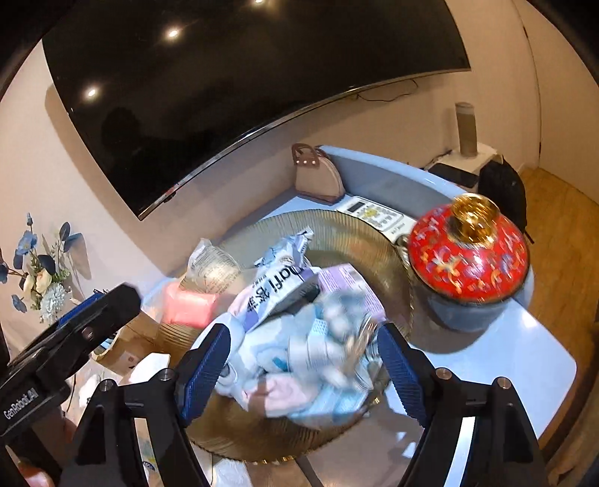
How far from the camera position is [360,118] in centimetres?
47.9

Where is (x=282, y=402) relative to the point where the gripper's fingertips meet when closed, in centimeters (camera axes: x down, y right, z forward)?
(7.3, -1.6, 3.0)

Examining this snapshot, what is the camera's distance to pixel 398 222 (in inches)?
11.20

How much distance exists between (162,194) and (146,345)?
0.750 ft

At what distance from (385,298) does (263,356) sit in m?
0.133

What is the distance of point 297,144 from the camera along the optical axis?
378 mm

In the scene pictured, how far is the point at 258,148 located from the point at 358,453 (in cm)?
50.9

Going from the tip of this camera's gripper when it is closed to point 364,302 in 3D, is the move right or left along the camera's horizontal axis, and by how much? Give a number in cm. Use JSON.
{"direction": "right", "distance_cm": 4.8}

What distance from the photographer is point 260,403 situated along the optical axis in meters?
0.165

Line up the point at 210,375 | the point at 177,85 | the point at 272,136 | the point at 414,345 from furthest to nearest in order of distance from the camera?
the point at 272,136, the point at 177,85, the point at 414,345, the point at 210,375

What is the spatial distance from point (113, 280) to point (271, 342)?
47.5 centimetres

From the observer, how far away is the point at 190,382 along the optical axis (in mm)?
68

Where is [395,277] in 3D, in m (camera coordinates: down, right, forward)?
(0.013, 0.091, 0.210)

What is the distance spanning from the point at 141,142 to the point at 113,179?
75mm

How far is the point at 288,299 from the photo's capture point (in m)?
0.211

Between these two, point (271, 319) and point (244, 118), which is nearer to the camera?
point (271, 319)

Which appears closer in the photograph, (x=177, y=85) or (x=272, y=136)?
(x=177, y=85)

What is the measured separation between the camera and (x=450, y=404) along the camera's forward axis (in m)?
0.051

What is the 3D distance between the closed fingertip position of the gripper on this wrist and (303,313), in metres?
0.085

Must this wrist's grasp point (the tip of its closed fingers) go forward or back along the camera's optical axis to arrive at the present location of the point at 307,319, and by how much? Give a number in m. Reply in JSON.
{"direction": "forward", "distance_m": 0.078}

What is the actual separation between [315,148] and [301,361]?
0.338m

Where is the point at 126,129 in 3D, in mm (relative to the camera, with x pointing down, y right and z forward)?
(-200, -260, 223)

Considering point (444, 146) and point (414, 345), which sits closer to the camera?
point (414, 345)

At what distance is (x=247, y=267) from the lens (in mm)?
325

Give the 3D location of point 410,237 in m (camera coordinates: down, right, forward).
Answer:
(-0.022, 0.089, 0.173)

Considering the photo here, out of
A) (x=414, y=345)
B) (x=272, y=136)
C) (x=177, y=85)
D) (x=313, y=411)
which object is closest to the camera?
(x=313, y=411)

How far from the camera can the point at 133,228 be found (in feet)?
1.274
